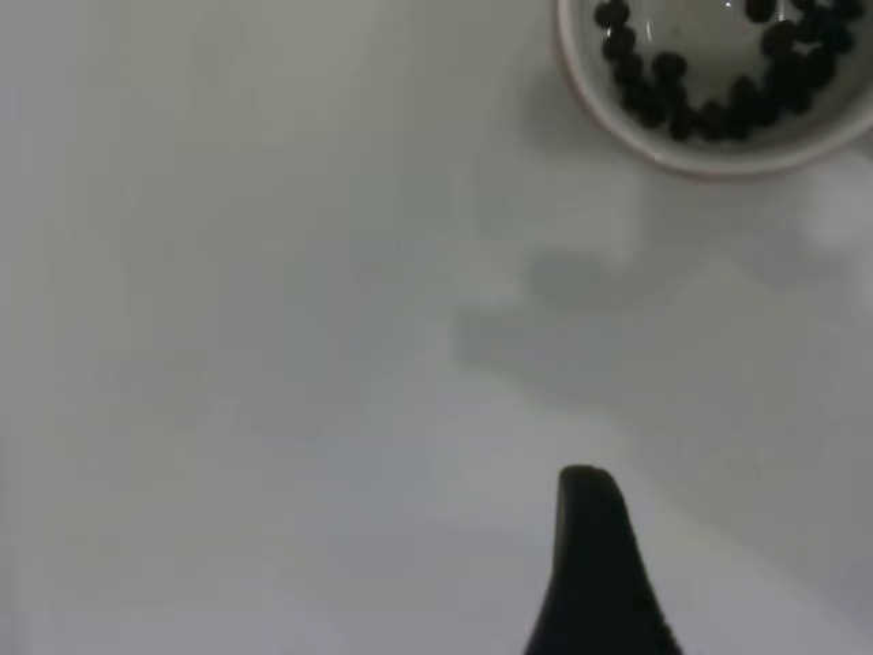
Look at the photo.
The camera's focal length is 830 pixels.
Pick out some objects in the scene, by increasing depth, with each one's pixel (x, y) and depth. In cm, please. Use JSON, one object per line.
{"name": "black bean", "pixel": [835, 38], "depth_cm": 25.0}
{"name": "black bean", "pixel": [820, 66], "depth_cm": 25.2}
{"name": "black bean", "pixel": [778, 40], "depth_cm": 25.4}
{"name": "black bean", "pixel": [800, 101], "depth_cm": 25.5}
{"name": "black bean", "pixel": [768, 109], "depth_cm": 25.7}
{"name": "black bean", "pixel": [744, 96], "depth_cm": 25.9}
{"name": "black bean", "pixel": [737, 128], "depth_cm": 26.1}
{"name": "black bean", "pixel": [711, 118], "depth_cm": 26.2}
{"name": "black bean", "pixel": [666, 66], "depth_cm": 26.3}
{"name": "black bean", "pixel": [619, 42], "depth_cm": 26.3}
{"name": "black bean", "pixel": [673, 94], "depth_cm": 26.4}
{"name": "black bean", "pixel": [682, 122], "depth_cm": 26.5}
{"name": "black bean", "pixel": [628, 71], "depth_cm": 26.5}
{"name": "black bean", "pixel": [652, 116], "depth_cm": 26.6}

